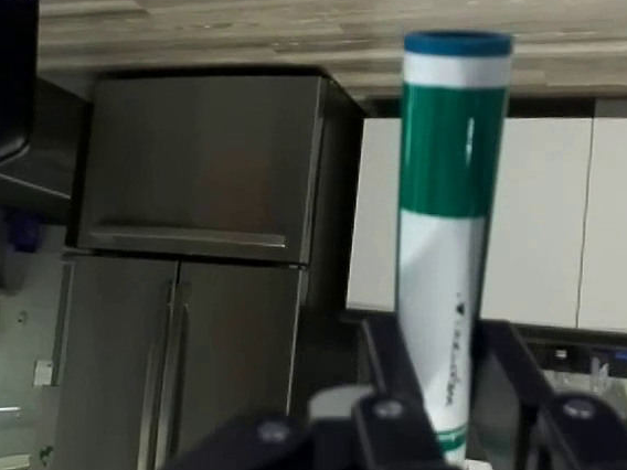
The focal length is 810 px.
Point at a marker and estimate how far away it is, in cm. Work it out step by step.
Location: (452, 151)
Edge pixels: (397, 244), (487, 249)
Apparent size = √((487 - 397)² + (249 - 244)²) = 90 px
True size ≈ 1.7 cm
Distance = focal length · true size / apparent size = 810 · 1.7 / 90 = 15.3 cm
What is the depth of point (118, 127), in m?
3.158
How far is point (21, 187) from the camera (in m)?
5.132
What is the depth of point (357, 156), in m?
3.180
